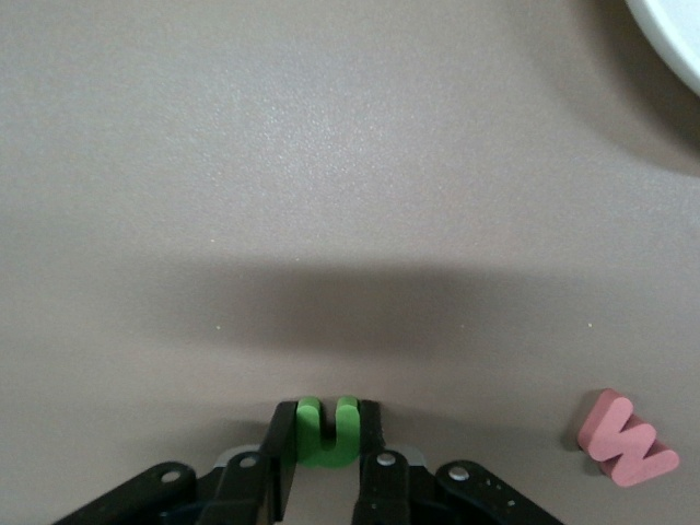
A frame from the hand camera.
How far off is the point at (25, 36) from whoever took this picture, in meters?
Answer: approx. 0.140 m
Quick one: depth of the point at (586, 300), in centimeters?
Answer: approx. 15.3 cm
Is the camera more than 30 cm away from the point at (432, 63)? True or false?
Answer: false
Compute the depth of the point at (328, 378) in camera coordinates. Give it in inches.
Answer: approx. 6.1 in
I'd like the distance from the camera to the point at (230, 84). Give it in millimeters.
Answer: approx. 142 mm
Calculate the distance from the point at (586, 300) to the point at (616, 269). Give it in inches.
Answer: approx. 0.6 in
